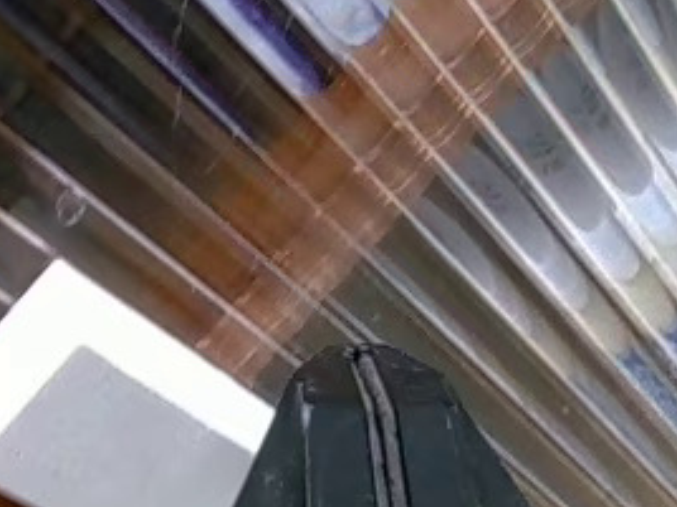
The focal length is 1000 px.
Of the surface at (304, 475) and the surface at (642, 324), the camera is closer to the surface at (304, 475).
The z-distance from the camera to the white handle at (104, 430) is 9.4 centimetres.
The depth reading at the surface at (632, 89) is 13.8 centimetres.
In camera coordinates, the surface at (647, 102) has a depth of 14.0 centimetres.
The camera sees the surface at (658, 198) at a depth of 14.7 centimetres.
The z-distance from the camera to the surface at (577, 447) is 15.7 centimetres.
